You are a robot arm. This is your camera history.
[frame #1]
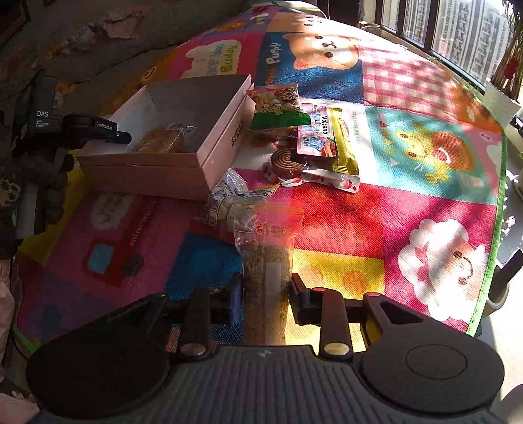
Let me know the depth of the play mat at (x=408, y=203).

Roughly 9.8 in.

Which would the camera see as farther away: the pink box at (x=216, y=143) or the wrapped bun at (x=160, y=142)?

The wrapped bun.

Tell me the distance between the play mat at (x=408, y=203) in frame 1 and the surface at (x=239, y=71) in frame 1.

Roughly 15.0 in.

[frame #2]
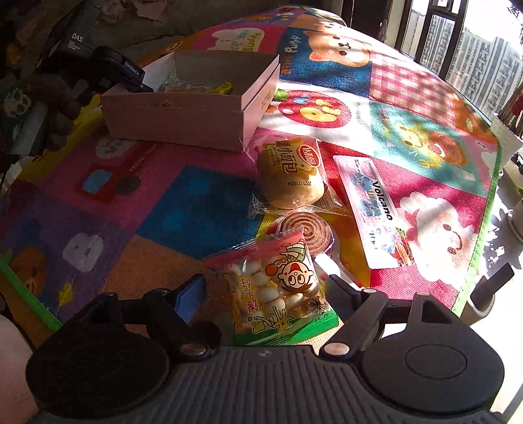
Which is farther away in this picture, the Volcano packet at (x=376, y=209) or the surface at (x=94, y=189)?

The surface at (x=94, y=189).

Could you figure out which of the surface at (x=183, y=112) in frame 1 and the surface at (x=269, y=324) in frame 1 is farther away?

The surface at (x=183, y=112) in frame 1.

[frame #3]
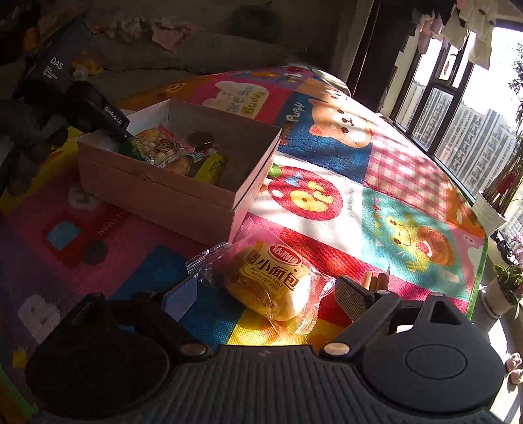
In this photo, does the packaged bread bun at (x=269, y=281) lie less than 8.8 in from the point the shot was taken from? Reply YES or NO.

YES.

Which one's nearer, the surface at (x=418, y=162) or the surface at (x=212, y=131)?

The surface at (x=212, y=131).

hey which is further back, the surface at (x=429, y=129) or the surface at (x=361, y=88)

The surface at (x=429, y=129).

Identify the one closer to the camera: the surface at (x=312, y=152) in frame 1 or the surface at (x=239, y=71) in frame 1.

The surface at (x=312, y=152) in frame 1.

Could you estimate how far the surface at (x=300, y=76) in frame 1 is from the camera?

Roughly 15.3 in.

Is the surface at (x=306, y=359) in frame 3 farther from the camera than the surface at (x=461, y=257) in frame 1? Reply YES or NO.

NO.

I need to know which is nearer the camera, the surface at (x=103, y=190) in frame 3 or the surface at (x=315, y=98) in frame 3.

The surface at (x=103, y=190) in frame 3.

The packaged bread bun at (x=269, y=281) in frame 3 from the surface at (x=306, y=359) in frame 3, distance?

Roughly 4.5 in.

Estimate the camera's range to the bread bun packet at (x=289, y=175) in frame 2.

Roughly 7.7 in.

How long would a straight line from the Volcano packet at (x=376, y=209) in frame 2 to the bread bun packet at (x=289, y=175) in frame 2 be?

Roughly 3.2 in.

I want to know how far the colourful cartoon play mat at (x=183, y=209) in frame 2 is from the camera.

Roughly 8.4 in.

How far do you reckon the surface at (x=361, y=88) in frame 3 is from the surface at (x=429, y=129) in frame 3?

Roughly 90.5 in.

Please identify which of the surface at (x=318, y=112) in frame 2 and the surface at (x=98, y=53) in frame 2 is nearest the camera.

The surface at (x=98, y=53) in frame 2.

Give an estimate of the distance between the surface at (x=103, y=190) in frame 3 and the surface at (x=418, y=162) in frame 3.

Roughly 22.6 in.

